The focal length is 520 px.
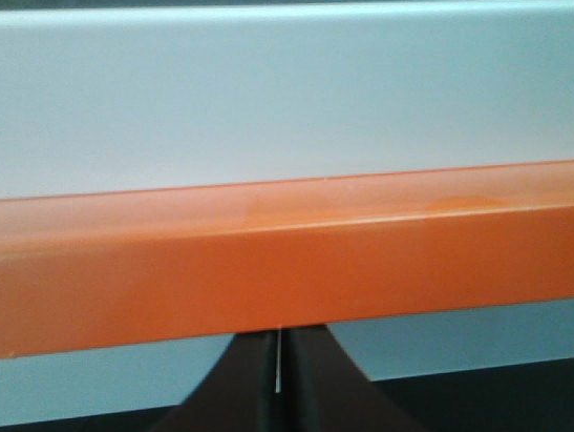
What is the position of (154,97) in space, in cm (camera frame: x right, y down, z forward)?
(-2.9, -2.6, 11.4)

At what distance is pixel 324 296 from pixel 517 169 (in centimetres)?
5.4

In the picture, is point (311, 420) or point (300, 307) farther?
point (300, 307)

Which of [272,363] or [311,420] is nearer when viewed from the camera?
[311,420]

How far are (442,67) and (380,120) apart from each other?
0.056 feet

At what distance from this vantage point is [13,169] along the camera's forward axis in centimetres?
11.5

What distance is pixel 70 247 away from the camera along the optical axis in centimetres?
9.1

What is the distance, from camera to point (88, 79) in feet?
0.363

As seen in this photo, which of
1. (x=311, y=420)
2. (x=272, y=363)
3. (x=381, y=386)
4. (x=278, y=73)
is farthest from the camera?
(x=381, y=386)

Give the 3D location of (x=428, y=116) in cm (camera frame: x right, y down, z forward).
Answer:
(3.1, -2.2, 11.4)

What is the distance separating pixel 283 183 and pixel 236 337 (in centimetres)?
3.3

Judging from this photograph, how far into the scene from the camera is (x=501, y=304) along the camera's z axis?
0.106 meters

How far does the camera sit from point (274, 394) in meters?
0.097

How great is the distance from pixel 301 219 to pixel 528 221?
44 millimetres

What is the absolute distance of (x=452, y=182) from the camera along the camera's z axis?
4.34 inches

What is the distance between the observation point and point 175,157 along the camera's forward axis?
111 millimetres

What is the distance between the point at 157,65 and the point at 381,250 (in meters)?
0.062

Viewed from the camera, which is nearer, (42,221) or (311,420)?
(311,420)

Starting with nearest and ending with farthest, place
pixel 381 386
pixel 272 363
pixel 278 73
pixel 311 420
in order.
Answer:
pixel 311 420, pixel 272 363, pixel 278 73, pixel 381 386

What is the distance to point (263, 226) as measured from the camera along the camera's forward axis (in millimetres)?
94

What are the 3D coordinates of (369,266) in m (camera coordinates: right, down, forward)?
(0.016, 0.010, 0.098)

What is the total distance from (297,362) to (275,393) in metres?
0.013

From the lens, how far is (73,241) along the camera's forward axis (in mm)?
92
